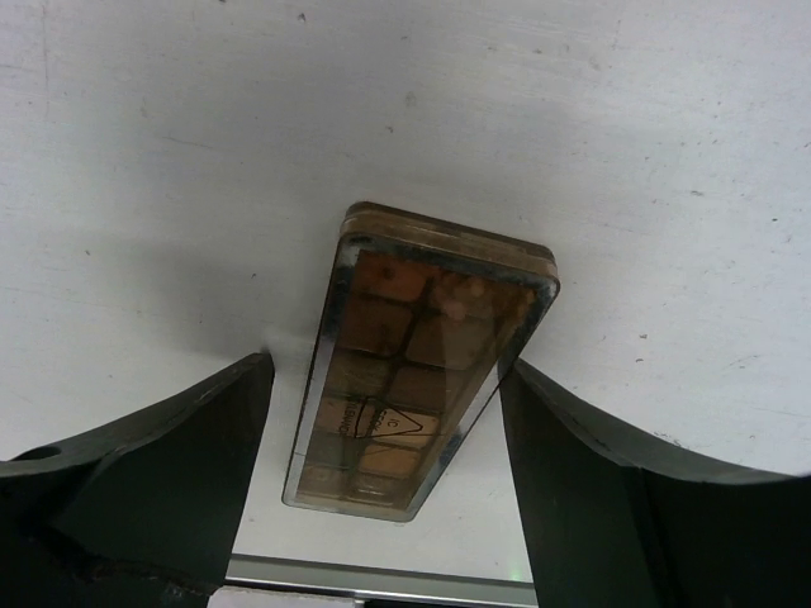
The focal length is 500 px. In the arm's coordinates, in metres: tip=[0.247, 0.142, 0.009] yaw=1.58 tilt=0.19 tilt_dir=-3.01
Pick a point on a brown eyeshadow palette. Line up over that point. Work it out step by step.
Brown eyeshadow palette: pixel (418, 361)
Spot straight below the gripper: (384, 366)
Error right in the image ≈ 0.009 m
Error up in the image ≈ 0.012 m
Image right, in the arm's axes = (cos(yaw), sin(yaw)) = (cos(1.58), sin(1.58)) = (-0.009, 1.000)
Image up, in the arm's axes = (-sin(yaw), cos(yaw)) = (-1.000, -0.009)
Move = error right × image right + error up × image up = 0.009 × (-0.009, 1.000) + 0.012 × (-1.000, -0.009) = (-0.012, 0.009) m
New position = tip + move = (0.247, 0.142) + (-0.012, 0.009) = (0.235, 0.151) m
Length of the move = √((-0.012)² + 0.009²) = 0.015 m
Lined up before the move (within 0.02 m)? 0.015 < 0.02, so yes
